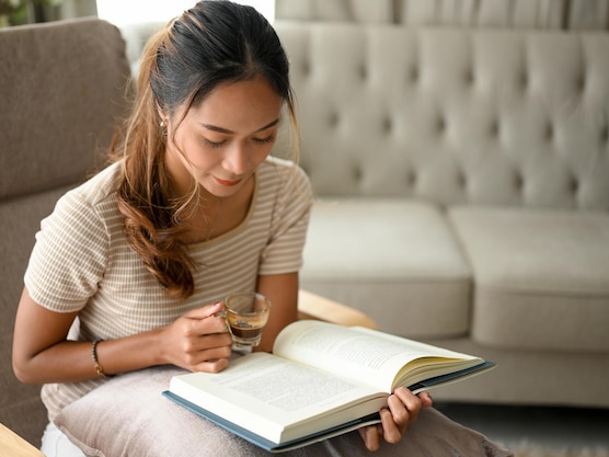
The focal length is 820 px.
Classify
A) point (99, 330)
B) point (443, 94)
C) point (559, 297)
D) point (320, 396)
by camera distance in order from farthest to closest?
point (443, 94), point (559, 297), point (99, 330), point (320, 396)

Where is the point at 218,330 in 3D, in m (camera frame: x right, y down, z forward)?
(-0.12, 0.15, 1.19)

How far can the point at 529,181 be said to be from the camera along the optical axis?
2805 millimetres

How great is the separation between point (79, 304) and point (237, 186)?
1.00ft

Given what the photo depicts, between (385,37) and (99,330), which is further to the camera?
(385,37)

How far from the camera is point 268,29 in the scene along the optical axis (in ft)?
4.11

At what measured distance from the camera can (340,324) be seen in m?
1.51

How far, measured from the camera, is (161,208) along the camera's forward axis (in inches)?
51.7

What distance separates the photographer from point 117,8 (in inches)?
118

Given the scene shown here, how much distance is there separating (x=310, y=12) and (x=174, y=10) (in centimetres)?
51

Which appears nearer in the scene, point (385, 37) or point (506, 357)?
point (506, 357)

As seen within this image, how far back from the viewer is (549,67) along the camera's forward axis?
2781 mm

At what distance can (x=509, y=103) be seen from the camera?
109 inches

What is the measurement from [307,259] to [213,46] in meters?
1.18

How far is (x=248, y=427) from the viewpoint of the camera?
1.05m

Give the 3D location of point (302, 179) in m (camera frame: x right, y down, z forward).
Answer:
(0.00, -0.09, 1.57)

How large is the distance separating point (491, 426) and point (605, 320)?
0.46 meters

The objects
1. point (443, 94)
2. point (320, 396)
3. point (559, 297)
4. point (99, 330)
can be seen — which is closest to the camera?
point (320, 396)

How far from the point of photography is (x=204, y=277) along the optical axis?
1.41m

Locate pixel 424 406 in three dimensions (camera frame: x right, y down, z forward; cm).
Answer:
(18, 26, 120)

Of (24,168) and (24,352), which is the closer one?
(24,352)

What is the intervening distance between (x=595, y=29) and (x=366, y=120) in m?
0.96

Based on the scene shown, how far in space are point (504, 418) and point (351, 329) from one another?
1.28 metres
